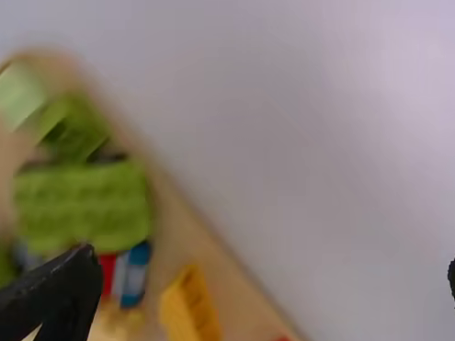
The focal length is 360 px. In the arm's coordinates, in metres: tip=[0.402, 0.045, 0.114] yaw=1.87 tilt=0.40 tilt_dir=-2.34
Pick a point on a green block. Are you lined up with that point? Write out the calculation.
Green block: at (84, 204)
Where the gripper would land: (316, 166)
Offset right in the picture ~ -0.144 m
Offset up in the picture ~ -0.022 m
Picture right, in the arm's axes = (cos(yaw), sin(yaw)) = (cos(1.87), sin(1.87)) = (-0.295, 0.956)
Picture up, in the arm's axes = (-sin(yaw), cos(yaw)) = (-0.956, -0.295)
Move = offset right * picture right + offset up * picture up = -0.144 * (-0.295, 0.956) + (-0.022) * (-0.956, -0.295) = (0.064, -0.131) m
Goal = tip + move = (0.402, 0.045) + (0.064, -0.131) = (0.466, -0.086) m
Distance to move = sqrt(0.064**2 + (-0.131)**2) = 0.146 m
Lined up (within 0.02 m)? 0.146 >= 0.02, so no
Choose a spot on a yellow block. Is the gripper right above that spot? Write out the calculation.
Yellow block: at (189, 312)
Where the gripper would land: (316, 166)
Offset right in the picture ~ -0.077 m
Offset up in the picture ~ -0.091 m
Picture right, in the arm's axes = (cos(yaw), sin(yaw)) = (cos(1.87), sin(1.87)) = (-0.295, 0.956)
Picture up, in the arm's axes = (-sin(yaw), cos(yaw)) = (-0.956, -0.295)
Move = offset right * picture right + offset up * picture up = -0.077 * (-0.295, 0.956) + (-0.091) * (-0.956, -0.295) = (0.110, -0.047) m
Goal = tip + move = (0.402, 0.045) + (0.110, -0.047) = (0.512, -0.002) m
Distance to move = sqrt(0.110**2 + (-0.047)**2) = 0.120 m
Lined up (within 0.02 m)? 0.120 >= 0.02, so no
